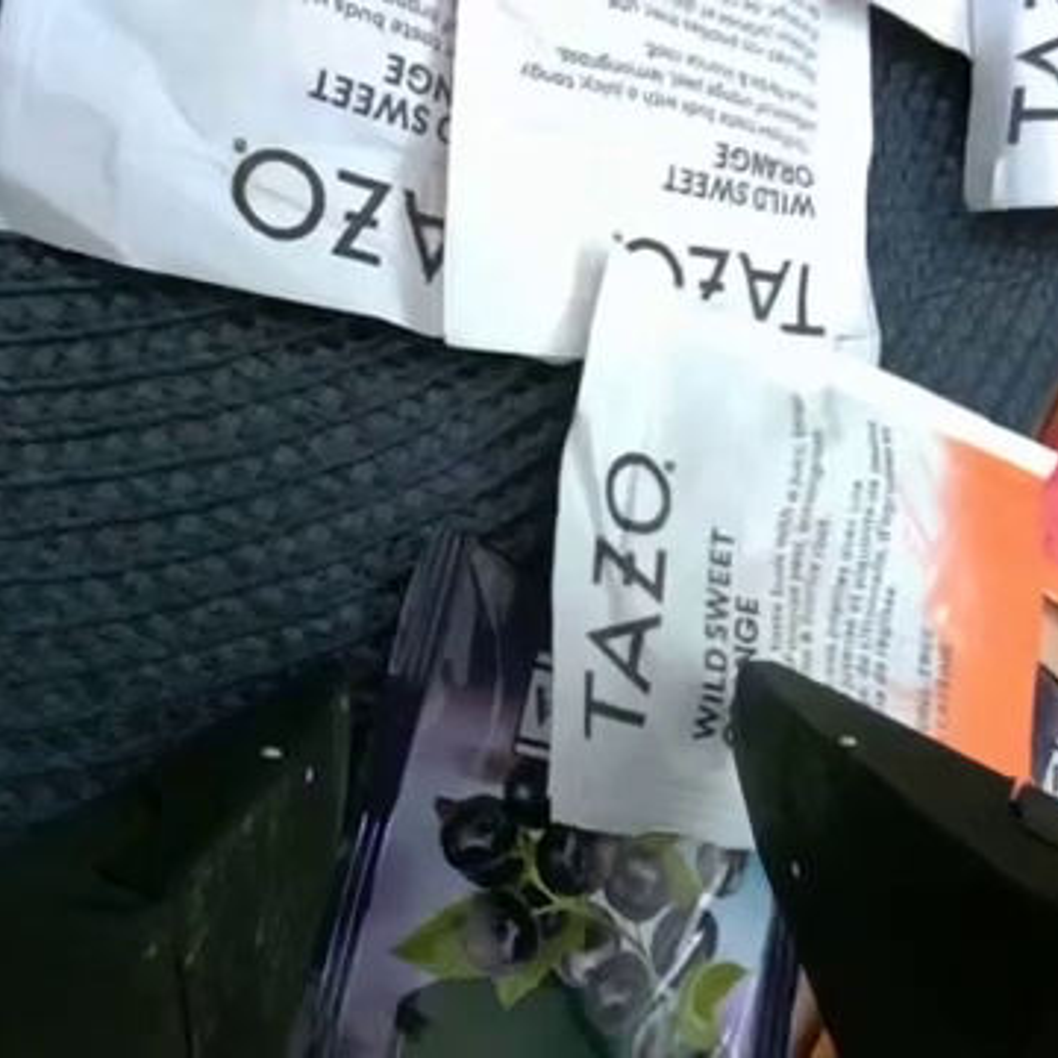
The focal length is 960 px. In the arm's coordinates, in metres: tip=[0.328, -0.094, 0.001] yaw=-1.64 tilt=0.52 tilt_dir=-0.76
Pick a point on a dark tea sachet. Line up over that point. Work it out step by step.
Dark tea sachet: pixel (577, 912)
Going straight down, the gripper lands at: (539, 702)
Error right in the image ≈ 0.006 m
Error up in the image ≈ -0.025 m
Image right, in the arm's axes = (cos(yaw), sin(yaw)) = (cos(-1.64), sin(-1.64)) = (-0.069, -0.998)
Image up, in the arm's axes = (-sin(yaw), cos(yaw)) = (0.998, -0.069)
Move = error right * image right + error up * image up = 0.006 * (-0.069, -0.998) + (-0.025) * (0.998, -0.069) = (-0.025, -0.004) m
New position = tip + move = (0.328, -0.094) + (-0.025, -0.004) = (0.303, -0.098) m
Length of the move = sqrt((-0.025)^2 + (-0.004)^2) = 0.025 m
Lined up before the move (within 0.02 m)? 0.025 >= 0.02, so no
